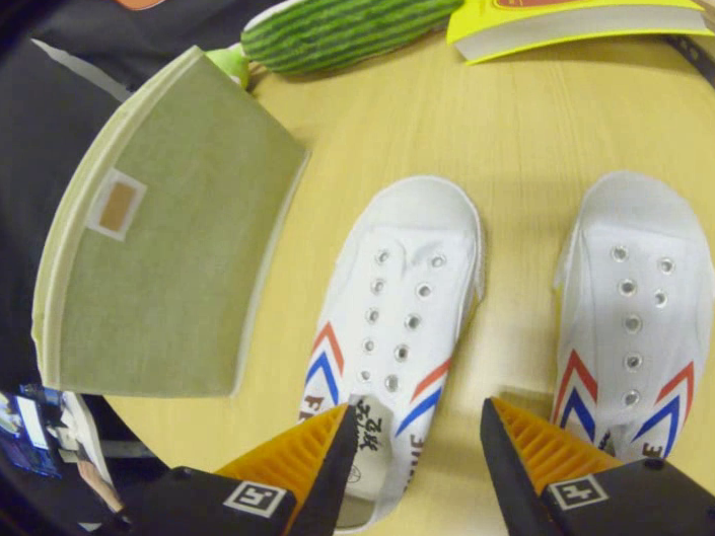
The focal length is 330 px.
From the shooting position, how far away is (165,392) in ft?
0.66

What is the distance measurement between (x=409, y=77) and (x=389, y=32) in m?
0.08

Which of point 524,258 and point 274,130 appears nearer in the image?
point 524,258

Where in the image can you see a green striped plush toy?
(350,22)

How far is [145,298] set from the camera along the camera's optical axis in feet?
0.62

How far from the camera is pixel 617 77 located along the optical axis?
7.18 inches

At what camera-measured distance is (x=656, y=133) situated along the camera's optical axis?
154 mm

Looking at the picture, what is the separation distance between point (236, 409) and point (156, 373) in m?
0.10

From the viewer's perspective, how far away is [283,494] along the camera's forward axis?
0.215 feet

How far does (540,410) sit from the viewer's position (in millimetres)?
149

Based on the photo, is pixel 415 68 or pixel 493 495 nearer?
pixel 493 495

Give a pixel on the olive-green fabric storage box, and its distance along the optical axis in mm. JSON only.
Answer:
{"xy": [168, 240], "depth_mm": 202}

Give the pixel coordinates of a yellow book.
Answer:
[564,12]

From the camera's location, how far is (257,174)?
26.2 centimetres

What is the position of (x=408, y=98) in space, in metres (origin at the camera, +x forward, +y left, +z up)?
(0.278, -0.042, 0.191)

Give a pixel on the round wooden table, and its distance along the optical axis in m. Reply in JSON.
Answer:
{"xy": [522, 120], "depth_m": 0.214}

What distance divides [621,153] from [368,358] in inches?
9.56

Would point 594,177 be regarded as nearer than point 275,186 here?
Yes

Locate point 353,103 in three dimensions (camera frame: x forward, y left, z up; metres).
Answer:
(0.312, 0.012, 0.203)

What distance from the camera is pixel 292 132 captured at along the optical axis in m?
0.34

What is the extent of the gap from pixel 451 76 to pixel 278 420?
0.40 metres
